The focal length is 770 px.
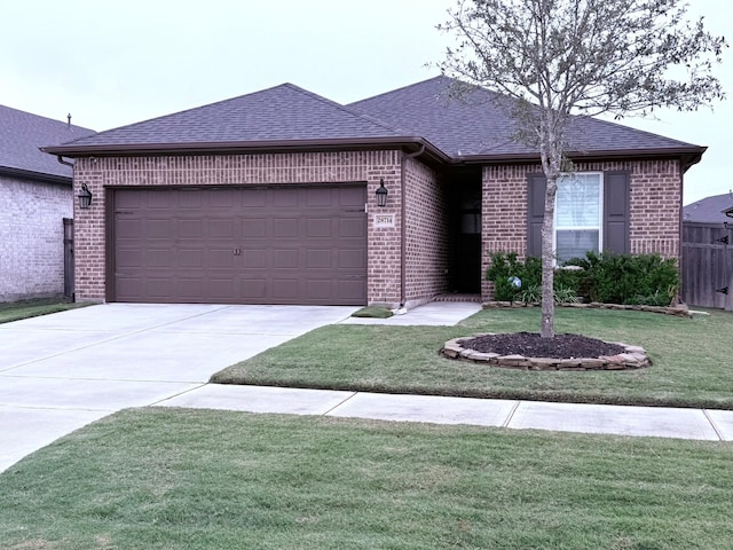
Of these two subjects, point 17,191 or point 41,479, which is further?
point 17,191

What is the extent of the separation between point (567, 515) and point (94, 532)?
2.33 metres

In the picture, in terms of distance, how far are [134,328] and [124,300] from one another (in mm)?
3763

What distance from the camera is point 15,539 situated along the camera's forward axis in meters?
3.70

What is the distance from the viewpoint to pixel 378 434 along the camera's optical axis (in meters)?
5.42

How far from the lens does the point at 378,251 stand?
13625mm

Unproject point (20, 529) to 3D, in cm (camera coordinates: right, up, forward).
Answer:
(-172, -126, 381)

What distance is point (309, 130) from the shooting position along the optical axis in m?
14.1

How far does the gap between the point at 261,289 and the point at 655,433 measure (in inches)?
384

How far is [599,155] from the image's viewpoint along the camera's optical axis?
14.5 metres

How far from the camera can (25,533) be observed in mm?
3760

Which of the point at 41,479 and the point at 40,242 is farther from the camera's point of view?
the point at 40,242

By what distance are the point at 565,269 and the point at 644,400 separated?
8204 millimetres

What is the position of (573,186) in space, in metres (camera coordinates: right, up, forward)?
(4.02, 1.73, 14.95)

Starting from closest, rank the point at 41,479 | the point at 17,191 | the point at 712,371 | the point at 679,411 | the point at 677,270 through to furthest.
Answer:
the point at 41,479, the point at 679,411, the point at 712,371, the point at 677,270, the point at 17,191

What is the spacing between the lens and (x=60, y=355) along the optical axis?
9.21m

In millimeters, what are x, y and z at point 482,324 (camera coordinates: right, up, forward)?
(1687, -723, 11148)

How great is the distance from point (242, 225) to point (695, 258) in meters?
9.67

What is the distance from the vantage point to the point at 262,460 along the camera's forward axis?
15.7 feet

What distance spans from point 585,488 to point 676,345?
5.84 meters

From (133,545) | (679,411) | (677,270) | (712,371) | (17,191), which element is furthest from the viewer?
(17,191)

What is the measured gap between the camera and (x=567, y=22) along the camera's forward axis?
8477mm
